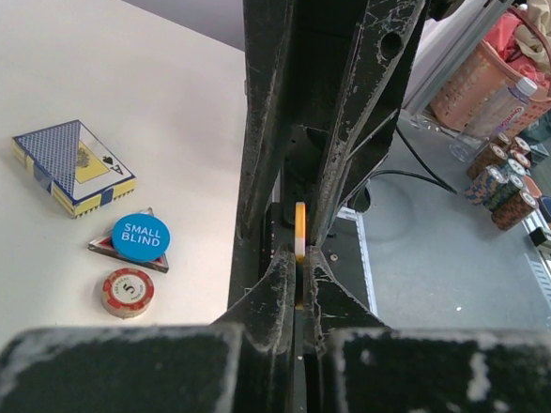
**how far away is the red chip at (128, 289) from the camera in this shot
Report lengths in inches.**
The red chip at (128, 289) sits about 13.1 in away.

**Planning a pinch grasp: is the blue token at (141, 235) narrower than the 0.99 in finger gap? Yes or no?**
no

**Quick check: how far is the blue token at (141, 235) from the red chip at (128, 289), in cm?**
It's about 5.4 cm.

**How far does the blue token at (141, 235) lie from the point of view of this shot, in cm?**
The blue token at (141, 235) sits about 36.6 cm away.

